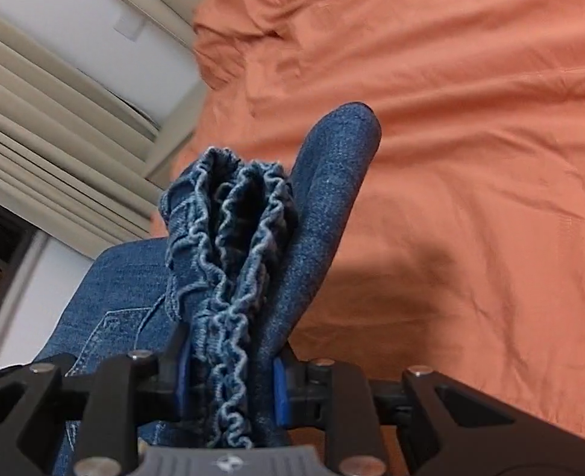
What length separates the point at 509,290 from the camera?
0.783ft

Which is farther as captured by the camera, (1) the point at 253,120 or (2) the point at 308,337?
(1) the point at 253,120

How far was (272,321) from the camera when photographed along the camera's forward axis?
118 mm

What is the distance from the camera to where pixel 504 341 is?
22.6cm

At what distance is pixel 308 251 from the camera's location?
0.126 m

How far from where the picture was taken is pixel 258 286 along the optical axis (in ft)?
0.388

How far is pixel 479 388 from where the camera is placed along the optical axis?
221mm

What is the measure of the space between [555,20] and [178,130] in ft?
4.287

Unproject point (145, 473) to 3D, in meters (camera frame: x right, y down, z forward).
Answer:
(-0.019, 0.032, 0.053)

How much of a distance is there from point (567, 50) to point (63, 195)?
1.356 meters

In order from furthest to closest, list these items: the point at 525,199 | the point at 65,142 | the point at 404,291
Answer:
the point at 65,142, the point at 404,291, the point at 525,199

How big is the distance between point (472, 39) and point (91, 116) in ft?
4.801

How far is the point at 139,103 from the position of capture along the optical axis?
168.4cm

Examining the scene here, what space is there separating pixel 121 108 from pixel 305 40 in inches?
47.11

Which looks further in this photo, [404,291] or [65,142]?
[65,142]

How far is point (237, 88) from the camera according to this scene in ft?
2.723

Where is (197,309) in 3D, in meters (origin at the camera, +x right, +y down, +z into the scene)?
(-0.026, 0.020, 0.124)

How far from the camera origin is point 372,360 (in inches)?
11.26

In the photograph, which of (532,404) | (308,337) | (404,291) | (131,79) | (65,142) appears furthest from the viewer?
(131,79)

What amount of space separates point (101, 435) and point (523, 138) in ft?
0.988

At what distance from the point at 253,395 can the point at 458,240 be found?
0.213 metres

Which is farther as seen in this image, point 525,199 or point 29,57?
point 29,57

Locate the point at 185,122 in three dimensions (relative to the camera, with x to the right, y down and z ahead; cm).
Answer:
(-34.1, -37.2, 139.7)
